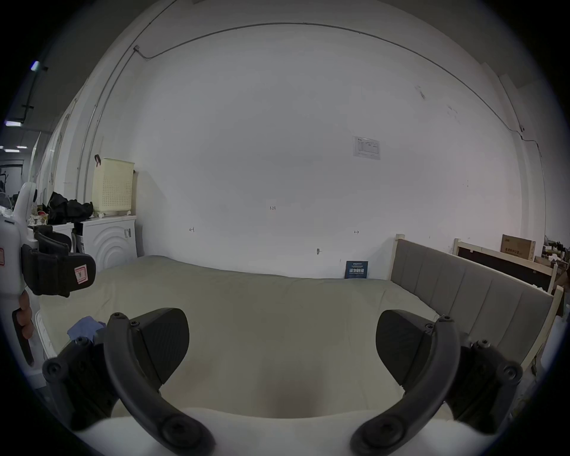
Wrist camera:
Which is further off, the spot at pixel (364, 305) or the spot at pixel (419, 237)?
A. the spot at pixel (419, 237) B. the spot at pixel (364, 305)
A. the spot at pixel (419, 237)
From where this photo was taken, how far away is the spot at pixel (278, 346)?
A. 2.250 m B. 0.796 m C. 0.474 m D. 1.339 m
C. 0.474 m
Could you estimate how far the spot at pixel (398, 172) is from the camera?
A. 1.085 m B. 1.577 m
A. 1.085 m
